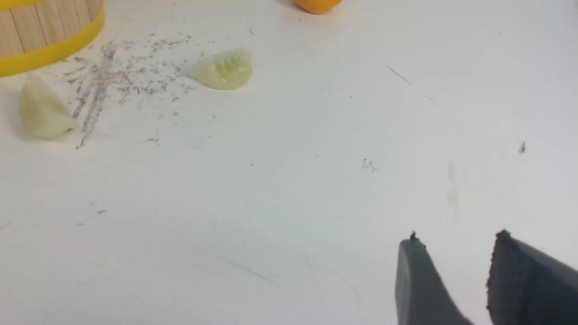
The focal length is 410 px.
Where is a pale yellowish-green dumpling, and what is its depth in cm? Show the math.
Pixel: (223, 70)
Endpoints: (197, 79), (251, 64)
Size in the image = √((251 - 197)² + (79 - 64)²) = 56 px
Physical size ≈ 4.8 cm
Depth = focal length × physical size / size in the image = 410 × 4.8 / 56 = 35.1 cm
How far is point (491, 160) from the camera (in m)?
0.34
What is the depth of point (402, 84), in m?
0.41
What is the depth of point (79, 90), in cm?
32.7
